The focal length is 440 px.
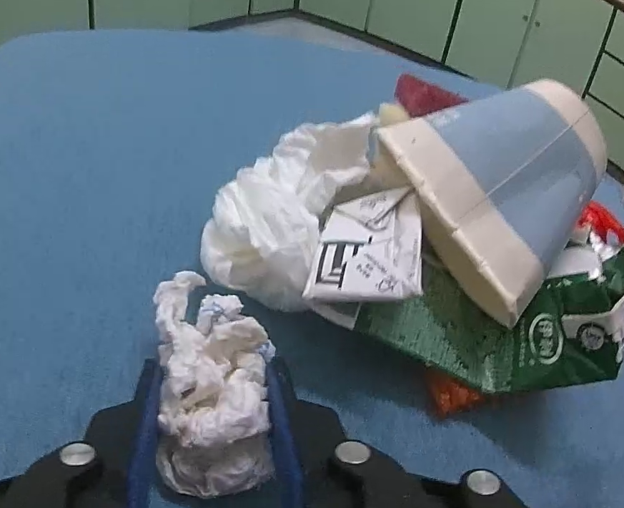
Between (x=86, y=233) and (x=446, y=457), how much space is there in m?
0.166

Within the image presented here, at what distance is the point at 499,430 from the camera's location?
0.486ft

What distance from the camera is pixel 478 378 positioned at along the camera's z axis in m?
0.141

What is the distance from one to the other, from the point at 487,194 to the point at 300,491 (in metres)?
0.111

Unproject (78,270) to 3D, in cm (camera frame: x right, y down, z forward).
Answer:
(-8.9, 0.7, 15.1)

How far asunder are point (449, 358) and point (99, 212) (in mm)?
155

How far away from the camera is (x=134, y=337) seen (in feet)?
0.455

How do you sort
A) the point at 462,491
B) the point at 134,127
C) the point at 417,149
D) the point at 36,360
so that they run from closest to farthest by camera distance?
the point at 462,491 → the point at 36,360 → the point at 417,149 → the point at 134,127

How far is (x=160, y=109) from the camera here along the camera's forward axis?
25.0 centimetres

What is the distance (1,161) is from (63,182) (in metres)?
0.046

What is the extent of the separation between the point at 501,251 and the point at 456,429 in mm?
64

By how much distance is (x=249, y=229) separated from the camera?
13.9 cm

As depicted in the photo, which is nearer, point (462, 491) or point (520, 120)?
point (462, 491)

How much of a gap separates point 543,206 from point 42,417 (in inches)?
6.91

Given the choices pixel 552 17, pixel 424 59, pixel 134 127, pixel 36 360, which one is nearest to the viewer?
pixel 36 360

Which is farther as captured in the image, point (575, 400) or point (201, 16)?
point (201, 16)

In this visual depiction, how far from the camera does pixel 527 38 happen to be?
169.4cm

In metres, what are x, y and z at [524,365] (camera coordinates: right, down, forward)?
(0.075, 0.037, 0.136)

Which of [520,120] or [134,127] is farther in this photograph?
[134,127]

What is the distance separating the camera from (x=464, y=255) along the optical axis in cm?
13.9

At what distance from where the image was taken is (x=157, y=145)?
222mm

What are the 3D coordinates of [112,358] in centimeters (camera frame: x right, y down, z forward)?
(-6.4, 3.5, 13.0)

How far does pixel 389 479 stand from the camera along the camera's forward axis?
7.2 cm
